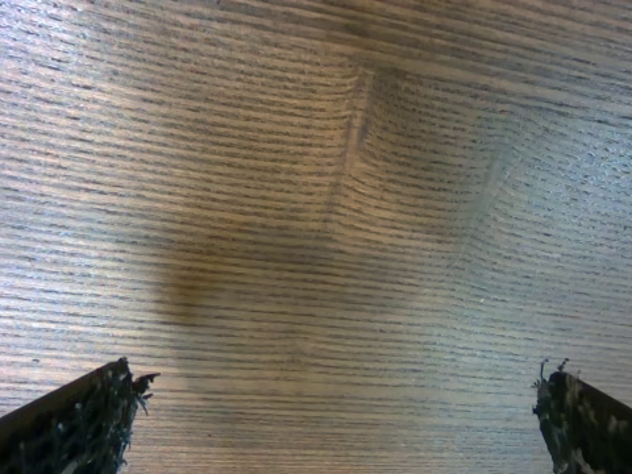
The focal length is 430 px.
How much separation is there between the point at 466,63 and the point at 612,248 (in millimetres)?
71

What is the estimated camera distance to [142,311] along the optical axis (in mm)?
110

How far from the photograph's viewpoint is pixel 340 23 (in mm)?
85

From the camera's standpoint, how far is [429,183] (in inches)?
4.01

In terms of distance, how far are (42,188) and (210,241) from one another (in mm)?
36

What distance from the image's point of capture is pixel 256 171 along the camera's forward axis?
0.097 metres

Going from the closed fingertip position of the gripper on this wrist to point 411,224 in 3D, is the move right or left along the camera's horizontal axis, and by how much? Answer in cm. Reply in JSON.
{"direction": "right", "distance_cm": 1.9}

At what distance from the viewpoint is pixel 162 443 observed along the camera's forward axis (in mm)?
131

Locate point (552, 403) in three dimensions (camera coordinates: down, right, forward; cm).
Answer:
(3.7, 5.2, 9.0)

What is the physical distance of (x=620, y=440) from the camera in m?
0.067

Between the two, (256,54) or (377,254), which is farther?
(377,254)

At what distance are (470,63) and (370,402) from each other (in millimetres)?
100

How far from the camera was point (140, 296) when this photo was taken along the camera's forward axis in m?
0.108

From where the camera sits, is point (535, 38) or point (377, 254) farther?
point (377, 254)

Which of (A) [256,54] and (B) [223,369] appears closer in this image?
(A) [256,54]

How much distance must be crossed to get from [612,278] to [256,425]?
11.6cm

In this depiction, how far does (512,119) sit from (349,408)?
3.77 inches

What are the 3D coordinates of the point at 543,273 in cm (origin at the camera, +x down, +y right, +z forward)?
(1.0, 6.5, 11.7)

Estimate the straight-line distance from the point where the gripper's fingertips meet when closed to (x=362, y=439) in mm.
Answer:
56

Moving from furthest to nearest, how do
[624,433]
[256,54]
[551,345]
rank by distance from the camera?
[551,345] → [256,54] → [624,433]

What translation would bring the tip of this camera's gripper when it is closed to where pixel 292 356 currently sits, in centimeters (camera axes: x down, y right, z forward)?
(0.0, -1.2, 2.6)

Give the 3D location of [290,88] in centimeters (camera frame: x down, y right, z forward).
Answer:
(-3.1, -0.5, 9.0)

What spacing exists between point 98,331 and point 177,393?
0.093ft

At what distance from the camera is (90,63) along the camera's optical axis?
85mm

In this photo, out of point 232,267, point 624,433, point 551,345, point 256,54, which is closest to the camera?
point 624,433

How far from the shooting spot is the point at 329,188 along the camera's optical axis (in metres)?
0.100

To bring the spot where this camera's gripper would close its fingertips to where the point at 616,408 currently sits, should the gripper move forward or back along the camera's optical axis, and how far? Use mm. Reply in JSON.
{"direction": "back", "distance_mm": 24}
